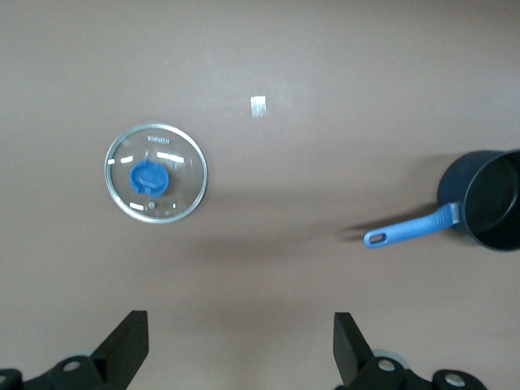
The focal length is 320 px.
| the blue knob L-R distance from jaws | Left by 175mm. |
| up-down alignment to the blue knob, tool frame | Up by 70mm. |
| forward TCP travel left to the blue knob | 354mm. |
